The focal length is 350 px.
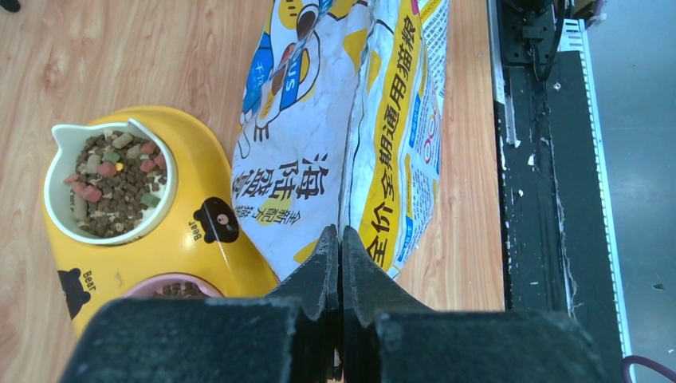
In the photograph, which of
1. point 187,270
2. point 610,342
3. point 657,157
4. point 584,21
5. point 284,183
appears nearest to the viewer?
point 284,183

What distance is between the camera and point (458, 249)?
39.6cm

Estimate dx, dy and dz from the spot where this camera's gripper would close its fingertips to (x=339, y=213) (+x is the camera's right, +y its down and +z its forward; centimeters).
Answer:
(-0.1, -0.9, 0.7)

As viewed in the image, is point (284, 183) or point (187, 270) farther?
point (187, 270)

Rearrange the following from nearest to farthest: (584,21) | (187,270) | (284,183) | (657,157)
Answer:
1. (284,183)
2. (187,270)
3. (657,157)
4. (584,21)

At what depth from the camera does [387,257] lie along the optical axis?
0.183 metres

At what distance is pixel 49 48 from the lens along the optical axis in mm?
432

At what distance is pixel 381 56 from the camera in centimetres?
17.0

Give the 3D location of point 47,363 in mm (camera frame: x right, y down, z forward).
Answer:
(-313, 177, 359)

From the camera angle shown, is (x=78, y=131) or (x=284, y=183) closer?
(x=284, y=183)

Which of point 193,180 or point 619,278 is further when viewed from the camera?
point 619,278

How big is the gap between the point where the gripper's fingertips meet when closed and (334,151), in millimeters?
46

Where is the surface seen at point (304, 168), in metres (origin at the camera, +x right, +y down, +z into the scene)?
(-0.021, -0.014, 0.188)

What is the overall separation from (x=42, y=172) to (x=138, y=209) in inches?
5.83

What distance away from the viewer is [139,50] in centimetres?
43.5

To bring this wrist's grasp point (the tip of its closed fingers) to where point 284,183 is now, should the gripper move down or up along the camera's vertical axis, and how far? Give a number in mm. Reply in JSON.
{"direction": "up", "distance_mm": 24}

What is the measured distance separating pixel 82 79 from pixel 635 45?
716 mm

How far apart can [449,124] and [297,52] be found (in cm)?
26.1

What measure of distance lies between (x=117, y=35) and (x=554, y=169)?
0.573 meters

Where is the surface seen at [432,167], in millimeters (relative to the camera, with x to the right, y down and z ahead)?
(64, -20, 251)

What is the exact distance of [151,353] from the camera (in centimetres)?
3.1

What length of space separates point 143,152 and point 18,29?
10.38 inches

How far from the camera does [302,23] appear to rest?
0.784 feet

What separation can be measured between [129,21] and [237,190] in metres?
0.368

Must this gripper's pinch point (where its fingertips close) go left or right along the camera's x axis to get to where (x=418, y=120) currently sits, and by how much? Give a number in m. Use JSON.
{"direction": "right", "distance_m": 0.049}

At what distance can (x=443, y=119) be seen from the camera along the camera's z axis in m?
0.427

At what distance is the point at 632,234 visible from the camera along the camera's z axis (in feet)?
1.316
